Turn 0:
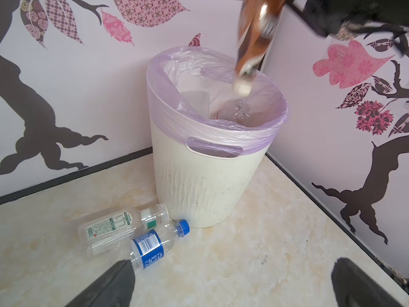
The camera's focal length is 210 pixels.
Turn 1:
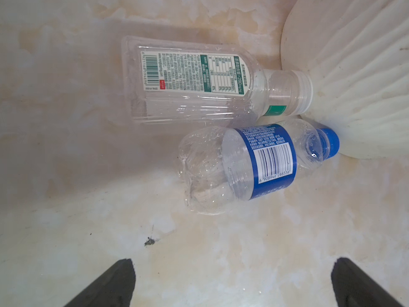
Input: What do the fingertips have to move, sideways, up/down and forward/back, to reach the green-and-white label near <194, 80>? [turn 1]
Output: 2.4 cm to the left, 6.4 cm up and 9.1 cm forward
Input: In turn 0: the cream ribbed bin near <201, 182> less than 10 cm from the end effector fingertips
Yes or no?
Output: no
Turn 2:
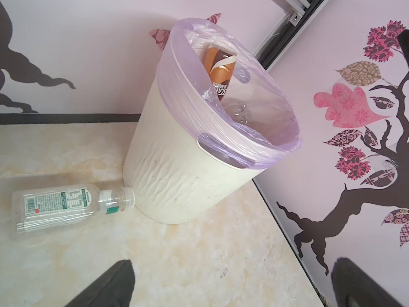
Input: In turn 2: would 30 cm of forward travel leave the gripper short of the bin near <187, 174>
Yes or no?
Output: no
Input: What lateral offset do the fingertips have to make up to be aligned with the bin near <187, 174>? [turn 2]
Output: 6.3 cm to the left
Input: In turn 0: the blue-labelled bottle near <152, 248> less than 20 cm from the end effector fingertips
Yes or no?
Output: no
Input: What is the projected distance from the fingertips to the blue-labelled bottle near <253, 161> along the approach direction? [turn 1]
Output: 7.4 cm
